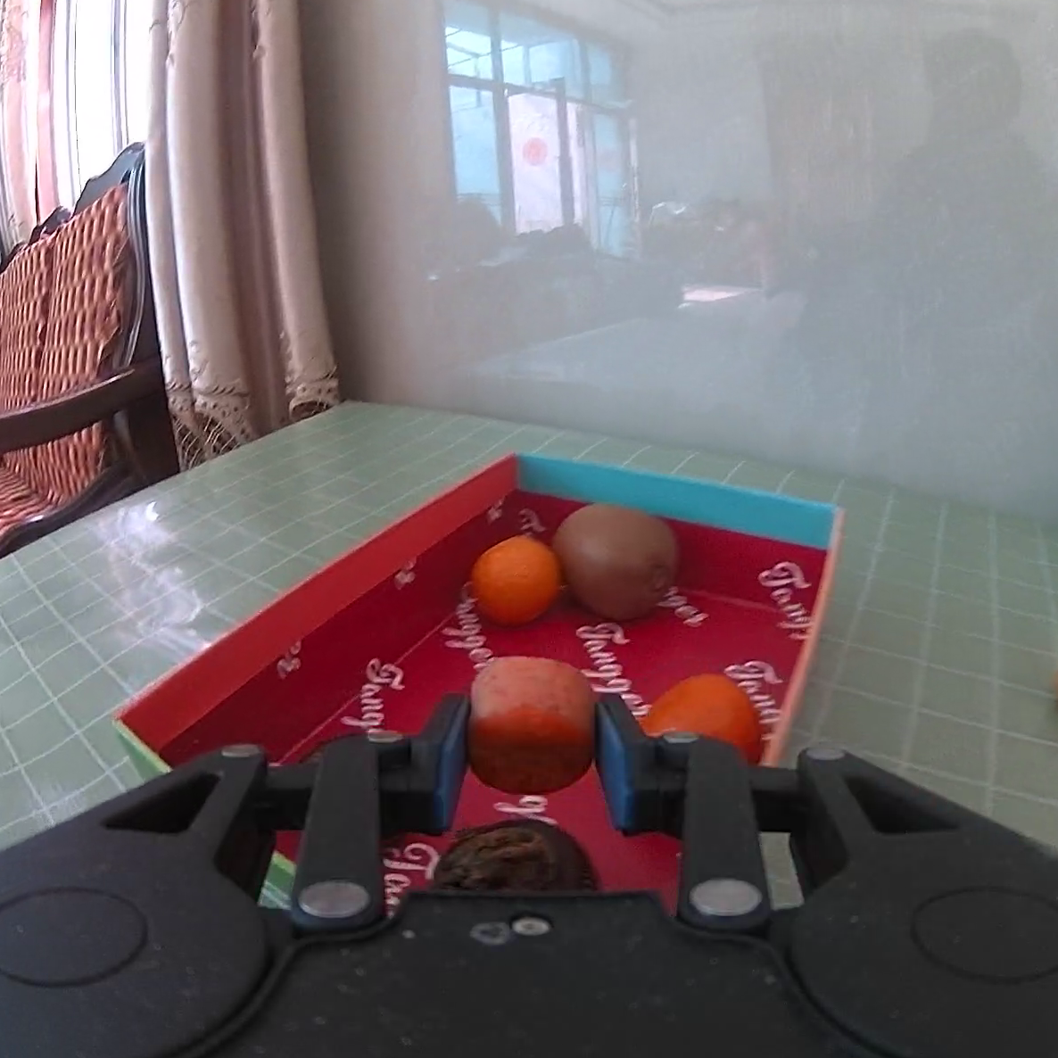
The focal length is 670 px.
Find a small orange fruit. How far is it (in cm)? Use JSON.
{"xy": [515, 579], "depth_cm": 28.7}
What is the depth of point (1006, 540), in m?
0.345
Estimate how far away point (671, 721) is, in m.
0.196
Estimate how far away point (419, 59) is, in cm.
52.3
